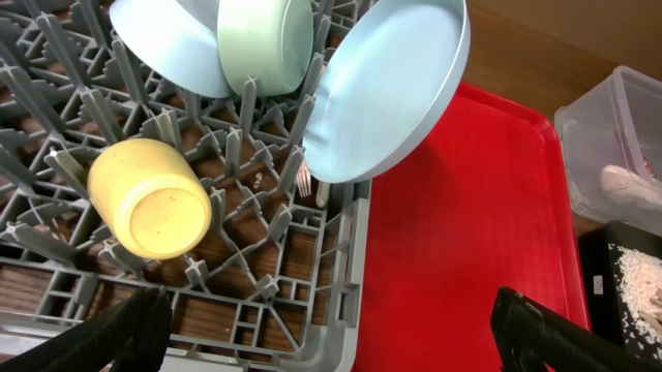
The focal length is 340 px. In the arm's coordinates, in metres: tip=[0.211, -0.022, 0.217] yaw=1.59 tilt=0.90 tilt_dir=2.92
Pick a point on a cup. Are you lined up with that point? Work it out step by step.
Cup: pixel (150, 202)
Where the gripper would land if lowered straight down: (257, 320)
Offset right in the picture ≈ -0.078 m
Offset up in the picture ≈ 0.063 m
Picture right, in the arm's axes = (cos(yaw), sin(yaw)) = (cos(1.59), sin(1.59)) = (-0.019, 1.000)
Picture up, in the arm's axes = (-sin(yaw), cos(yaw)) = (-1.000, -0.019)
Move = offset right · picture right + offset up · picture up = -0.078 · (-0.019, 1.000) + 0.063 · (-1.000, -0.019) = (-0.062, -0.079) m
Goal = tip + move = (0.211, -0.022) + (-0.062, -0.079) = (0.149, -0.101) m
Distance to move = √((-0.062)² + (-0.079)²) = 0.100 m
Lined up (within 0.02 m)? 0.100 ≥ 0.02, so no
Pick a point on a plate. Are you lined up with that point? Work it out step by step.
Plate: pixel (398, 94)
Where the gripper would land if lowered straight down: (257, 320)
Offset right in the picture ≈ 0.090 m
Offset up in the picture ≈ 0.175 m
Picture right, in the arm's axes = (cos(yaw), sin(yaw)) = (cos(1.59), sin(1.59)) = (-0.019, 1.000)
Picture up, in the arm's axes = (-sin(yaw), cos(yaw)) = (-1.000, -0.019)
Move = offset right · picture right + offset up · picture up = 0.090 · (-0.019, 1.000) + 0.175 · (-1.000, -0.019) = (-0.177, 0.087) m
Goal = tip + move = (0.211, -0.022) + (-0.177, 0.087) = (0.034, 0.065) m
Distance to move = √((-0.177)² + 0.087²) = 0.197 m
Lined up (within 0.02 m)? 0.197 ≥ 0.02, so no
